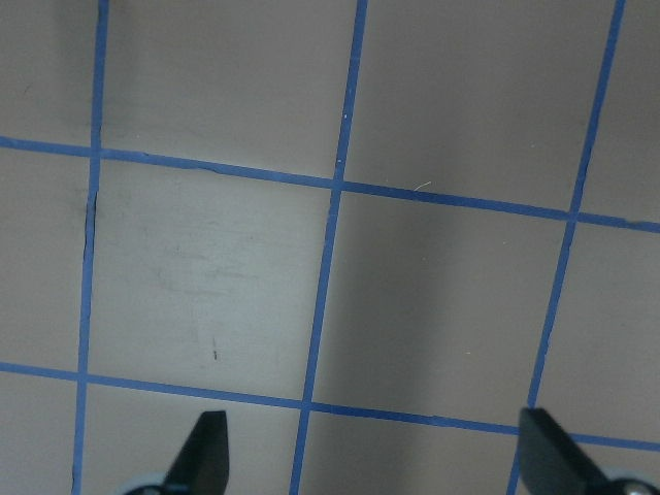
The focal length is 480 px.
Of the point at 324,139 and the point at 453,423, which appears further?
the point at 453,423

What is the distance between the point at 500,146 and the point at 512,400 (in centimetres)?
27.1

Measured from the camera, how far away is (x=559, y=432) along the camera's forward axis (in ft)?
0.417

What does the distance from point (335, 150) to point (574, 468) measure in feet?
1.298

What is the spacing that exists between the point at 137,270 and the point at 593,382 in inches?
19.59

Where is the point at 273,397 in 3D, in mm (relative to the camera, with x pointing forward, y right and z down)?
(516, -64, 160)

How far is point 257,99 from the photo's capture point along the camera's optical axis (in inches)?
18.33

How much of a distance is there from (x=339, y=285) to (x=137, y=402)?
253 mm

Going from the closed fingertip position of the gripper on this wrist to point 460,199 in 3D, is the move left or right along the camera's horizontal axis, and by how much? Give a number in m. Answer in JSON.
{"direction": "right", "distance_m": 0.116}

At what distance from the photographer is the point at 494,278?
496mm

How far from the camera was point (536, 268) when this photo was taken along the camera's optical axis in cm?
49.4

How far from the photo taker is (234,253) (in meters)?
0.490

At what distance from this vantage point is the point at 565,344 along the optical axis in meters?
0.508

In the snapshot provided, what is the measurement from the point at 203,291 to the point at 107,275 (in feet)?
0.326

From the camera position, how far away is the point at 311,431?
52.3cm

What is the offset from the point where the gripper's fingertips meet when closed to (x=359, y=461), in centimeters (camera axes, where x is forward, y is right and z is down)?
(36.9, 1.7, 17.7)

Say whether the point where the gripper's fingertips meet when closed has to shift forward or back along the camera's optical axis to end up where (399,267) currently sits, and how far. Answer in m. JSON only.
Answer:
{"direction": "forward", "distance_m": 0.333}

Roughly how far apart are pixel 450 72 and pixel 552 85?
10.1 cm

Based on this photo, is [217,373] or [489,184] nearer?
[489,184]

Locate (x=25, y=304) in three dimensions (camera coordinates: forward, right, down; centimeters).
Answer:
(49.7, -32.0, 5.8)

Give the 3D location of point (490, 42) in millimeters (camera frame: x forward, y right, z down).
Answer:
(458, 151, -198)

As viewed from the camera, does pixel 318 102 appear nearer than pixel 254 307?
Yes

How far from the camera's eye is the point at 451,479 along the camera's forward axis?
1.750 feet

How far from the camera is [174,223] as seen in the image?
0.485m

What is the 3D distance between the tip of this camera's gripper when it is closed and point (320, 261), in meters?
0.336
